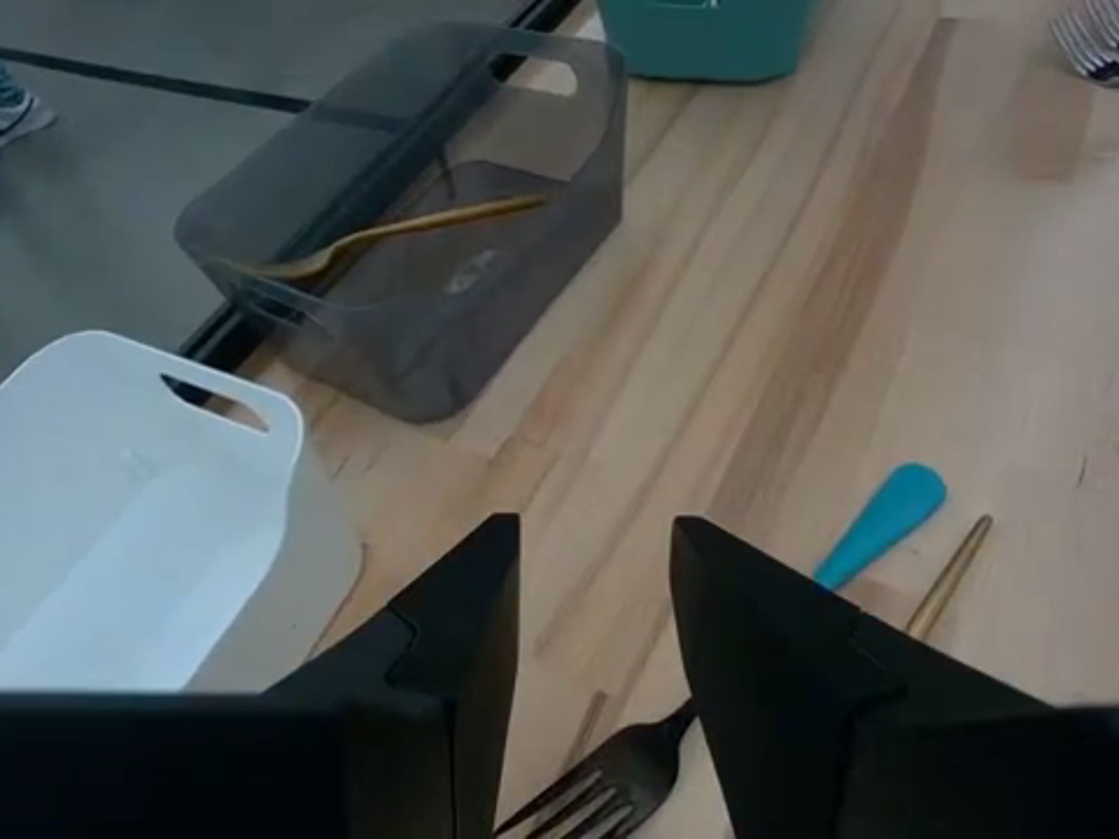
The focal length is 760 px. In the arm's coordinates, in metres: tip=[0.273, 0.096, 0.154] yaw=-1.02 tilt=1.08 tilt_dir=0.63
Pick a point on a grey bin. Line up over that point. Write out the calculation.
Grey bin: pixel (427, 138)
Going straight down, the gripper lands at: (658, 833)
Gap right in the picture ~ -0.096 m
Gap up in the picture ~ 0.372 m
Picture right, in the arm's axes = (cos(yaw), sin(yaw)) = (cos(-1.02), sin(-1.02)) = (0.523, -0.852)
Picture up, in the arm's axes = (-sin(yaw), cos(yaw)) = (0.852, 0.523)
Move = gap right * picture right + gap up * picture up = -0.096 * (0.523, -0.852) + 0.372 * (0.852, 0.523) = (0.267, 0.276) m
Goal = tip + move = (0.273, 0.096) + (0.267, 0.276) = (0.540, 0.372) m
Length of the move = sqrt(0.267**2 + 0.276**2) = 0.384 m
Lined up before moving (within 0.02 m)? 0.384 >= 0.02, so no
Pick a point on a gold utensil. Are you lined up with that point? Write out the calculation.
Gold utensil: pixel (308, 266)
Going straight down, the gripper lands at: (658, 833)
Gap right in the picture ~ -0.133 m
Gap up in the picture ~ 0.228 m
Picture right, in the arm's axes = (cos(yaw), sin(yaw)) = (cos(-1.02), sin(-1.02)) = (0.523, -0.852)
Picture up, in the arm's axes = (-sin(yaw), cos(yaw)) = (0.852, 0.523)
Move = gap right * picture right + gap up * picture up = -0.133 * (0.523, -0.852) + 0.228 * (0.852, 0.523) = (0.125, 0.233) m
Goal = tip + move = (0.273, 0.096) + (0.125, 0.233) = (0.398, 0.329) m
Length of the move = sqrt(0.125**2 + 0.233**2) = 0.264 m
Lined up (within 0.02 m)? 0.264 >= 0.02, so no
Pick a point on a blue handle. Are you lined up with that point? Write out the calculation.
Blue handle: pixel (910, 497)
Going straight down, the gripper lands at: (658, 833)
Gap right in the picture ~ 0.105 m
Gap up in the picture ~ 0.107 m
Picture right, in the arm's axes = (cos(yaw), sin(yaw)) = (cos(-1.02), sin(-1.02)) = (0.523, -0.852)
Picture up, in the arm's axes = (-sin(yaw), cos(yaw)) = (0.852, 0.523)
Move = gap right * picture right + gap up * picture up = 0.105 * (0.523, -0.852) + 0.107 * (0.852, 0.523) = (0.146, -0.033) m
Goal = tip + move = (0.273, 0.096) + (0.146, -0.033) = (0.419, 0.063) m
Length of the move = sqrt(0.146**2 + (-0.033)**2) = 0.150 m
Lined up (within 0.02 m)? 0.150 >= 0.02, so no
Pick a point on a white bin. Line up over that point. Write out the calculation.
White bin: pixel (110, 548)
Going straight down, the gripper lands at: (658, 833)
Gap right in the picture ~ -0.223 m
Gap up in the picture ~ 0.118 m
Picture right, in the arm's axes = (cos(yaw), sin(yaw)) = (cos(-1.02), sin(-1.02)) = (0.523, -0.852)
Picture up, in the arm's axes = (-sin(yaw), cos(yaw)) = (0.852, 0.523)
Move = gap right * picture right + gap up * picture up = -0.223 * (0.523, -0.852) + 0.118 * (0.852, 0.523) = (-0.016, 0.252) m
Goal = tip + move = (0.273, 0.096) + (-0.016, 0.252) = (0.257, 0.348) m
Length of the move = sqrt((-0.016)**2 + 0.252**2) = 0.253 m
Lined up before moving (within 0.02 m)? 0.253 >= 0.02, so no
